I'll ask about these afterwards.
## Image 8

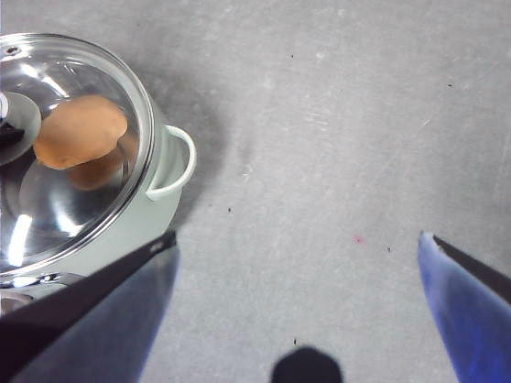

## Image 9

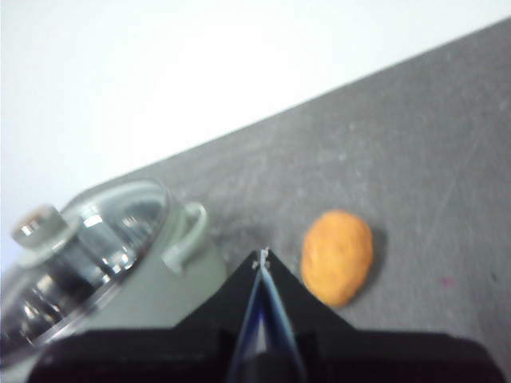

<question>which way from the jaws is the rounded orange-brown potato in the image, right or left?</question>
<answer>right</answer>
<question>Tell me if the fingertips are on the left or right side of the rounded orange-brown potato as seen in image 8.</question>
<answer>right</answer>
